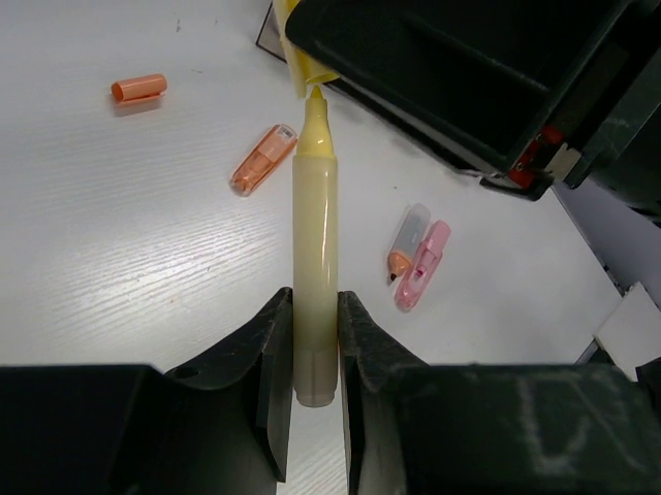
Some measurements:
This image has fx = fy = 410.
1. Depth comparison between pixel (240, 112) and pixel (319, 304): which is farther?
pixel (240, 112)
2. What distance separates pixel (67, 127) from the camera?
about 29.5 centimeters
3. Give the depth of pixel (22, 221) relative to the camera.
about 25.8 centimeters
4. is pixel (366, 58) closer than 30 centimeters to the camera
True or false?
true
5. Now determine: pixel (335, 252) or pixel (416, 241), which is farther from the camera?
pixel (416, 241)
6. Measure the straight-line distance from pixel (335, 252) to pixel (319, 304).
about 1.7 centimeters
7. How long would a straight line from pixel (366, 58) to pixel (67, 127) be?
about 27.3 centimeters
